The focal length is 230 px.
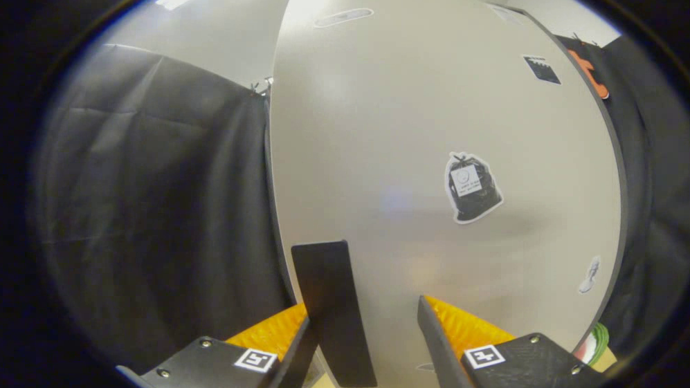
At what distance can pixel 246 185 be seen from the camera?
2.574 feet

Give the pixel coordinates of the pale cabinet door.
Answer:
(409, 161)

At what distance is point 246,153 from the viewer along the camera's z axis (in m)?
0.818

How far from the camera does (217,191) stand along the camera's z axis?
677 millimetres

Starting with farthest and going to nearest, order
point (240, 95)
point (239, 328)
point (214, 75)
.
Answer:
point (240, 95) → point (214, 75) → point (239, 328)

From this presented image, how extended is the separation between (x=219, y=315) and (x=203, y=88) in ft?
2.948

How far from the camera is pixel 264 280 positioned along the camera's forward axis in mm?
718

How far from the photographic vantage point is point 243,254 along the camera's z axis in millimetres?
698

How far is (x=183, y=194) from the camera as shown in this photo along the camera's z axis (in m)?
0.562

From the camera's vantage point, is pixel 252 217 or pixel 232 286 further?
pixel 252 217

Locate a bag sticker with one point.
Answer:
[473,187]

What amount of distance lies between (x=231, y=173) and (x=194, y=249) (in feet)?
1.078

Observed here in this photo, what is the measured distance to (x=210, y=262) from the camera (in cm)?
58.2

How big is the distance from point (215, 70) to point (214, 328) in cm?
122.1

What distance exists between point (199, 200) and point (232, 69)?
811mm

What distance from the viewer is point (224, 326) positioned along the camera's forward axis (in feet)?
1.735

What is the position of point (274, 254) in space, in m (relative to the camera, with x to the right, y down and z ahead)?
(-0.268, 0.252, 0.789)

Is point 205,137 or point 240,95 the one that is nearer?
point 205,137

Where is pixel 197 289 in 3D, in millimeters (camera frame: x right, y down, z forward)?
(-457, 309, 517)
